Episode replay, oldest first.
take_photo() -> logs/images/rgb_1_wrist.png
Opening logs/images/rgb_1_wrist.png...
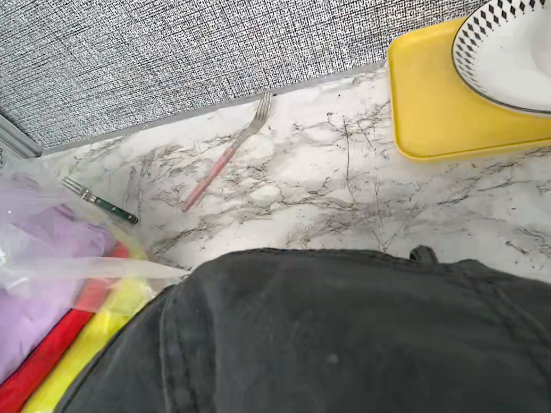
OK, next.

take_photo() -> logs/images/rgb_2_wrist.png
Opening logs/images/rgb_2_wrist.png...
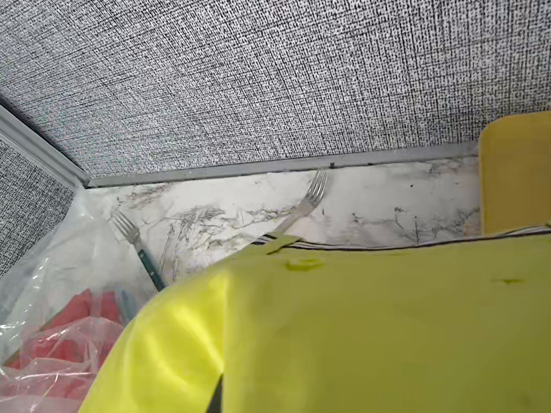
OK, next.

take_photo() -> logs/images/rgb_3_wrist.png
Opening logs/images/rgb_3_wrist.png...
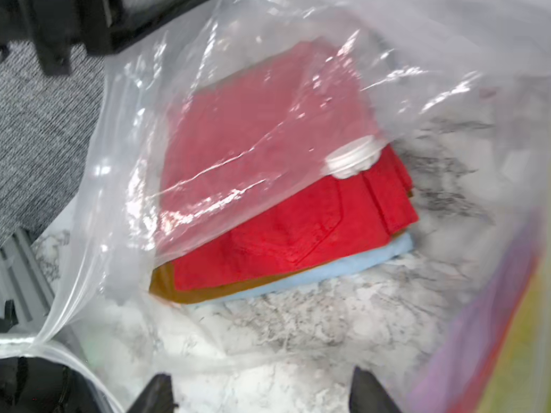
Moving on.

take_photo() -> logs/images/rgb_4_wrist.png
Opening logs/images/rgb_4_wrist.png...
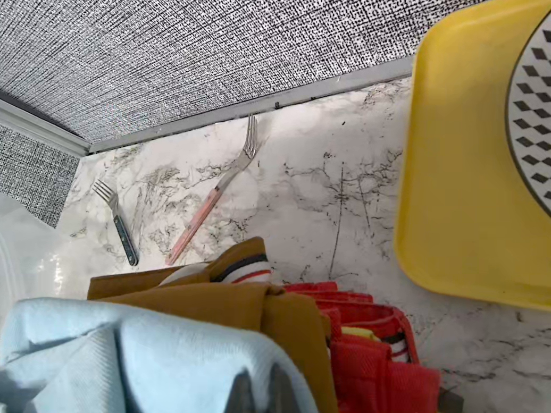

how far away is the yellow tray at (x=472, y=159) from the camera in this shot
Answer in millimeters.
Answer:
Roughly 273 millimetres
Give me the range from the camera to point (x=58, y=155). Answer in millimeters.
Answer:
Roughly 845 millimetres
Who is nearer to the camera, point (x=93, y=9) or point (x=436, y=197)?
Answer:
Point (x=436, y=197)
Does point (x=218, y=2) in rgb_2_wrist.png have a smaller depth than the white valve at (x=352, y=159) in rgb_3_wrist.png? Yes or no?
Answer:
No
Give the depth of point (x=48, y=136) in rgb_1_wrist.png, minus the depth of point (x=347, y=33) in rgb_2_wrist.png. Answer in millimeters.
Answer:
400 millimetres
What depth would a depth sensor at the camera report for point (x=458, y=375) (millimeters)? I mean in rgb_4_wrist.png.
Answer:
Roughly 240 millimetres
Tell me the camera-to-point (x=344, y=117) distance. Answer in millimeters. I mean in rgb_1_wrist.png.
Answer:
Roughly 521 millimetres
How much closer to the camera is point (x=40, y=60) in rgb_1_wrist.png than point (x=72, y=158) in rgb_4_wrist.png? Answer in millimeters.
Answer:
246 millimetres
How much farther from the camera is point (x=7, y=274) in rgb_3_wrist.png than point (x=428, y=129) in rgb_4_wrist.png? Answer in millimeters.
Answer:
277 millimetres
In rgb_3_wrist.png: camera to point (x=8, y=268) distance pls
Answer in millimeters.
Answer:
Roughly 584 millimetres
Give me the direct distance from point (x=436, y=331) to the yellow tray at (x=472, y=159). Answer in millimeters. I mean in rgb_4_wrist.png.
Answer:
Roughly 121 millimetres
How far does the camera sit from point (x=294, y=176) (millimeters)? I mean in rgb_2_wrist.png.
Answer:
Roughly 557 millimetres
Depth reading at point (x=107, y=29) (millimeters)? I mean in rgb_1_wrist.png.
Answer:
Roughly 553 millimetres
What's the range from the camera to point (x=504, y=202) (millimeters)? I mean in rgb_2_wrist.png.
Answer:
Roughly 385 millimetres
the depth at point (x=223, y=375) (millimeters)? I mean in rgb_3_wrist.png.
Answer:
Roughly 376 millimetres
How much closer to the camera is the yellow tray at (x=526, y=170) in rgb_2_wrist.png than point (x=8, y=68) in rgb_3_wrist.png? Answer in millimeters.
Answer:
135 millimetres
